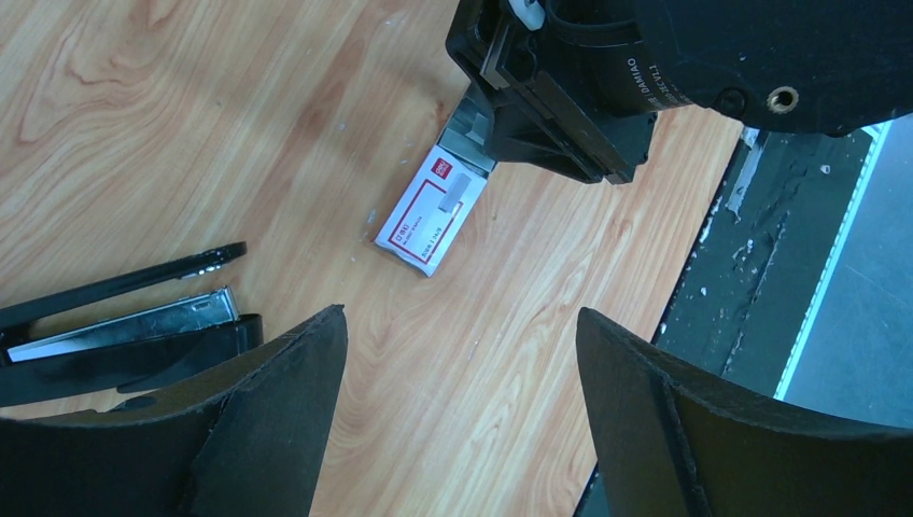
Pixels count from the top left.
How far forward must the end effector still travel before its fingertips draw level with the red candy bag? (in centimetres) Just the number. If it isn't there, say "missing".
missing
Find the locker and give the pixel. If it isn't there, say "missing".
missing
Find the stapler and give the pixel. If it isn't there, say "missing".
column 129, row 323
